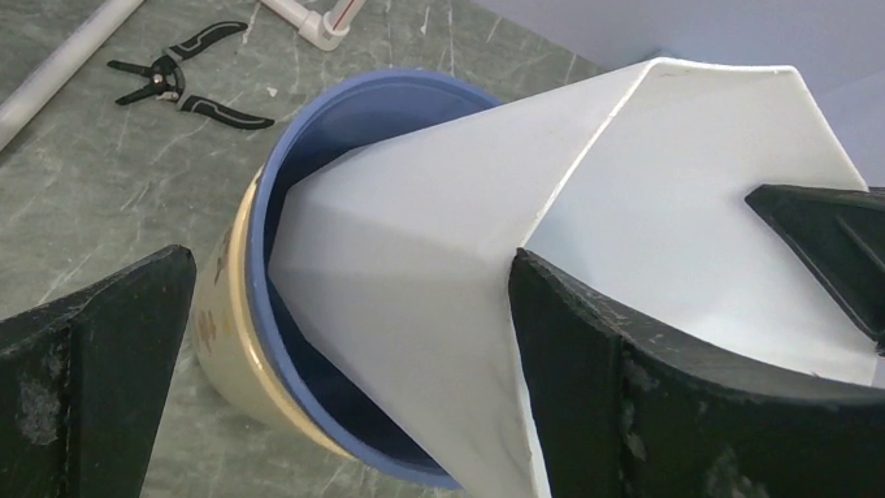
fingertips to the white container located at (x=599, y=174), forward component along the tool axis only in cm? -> 10.5 cm more.
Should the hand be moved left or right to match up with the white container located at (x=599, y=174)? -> I'm going with right.
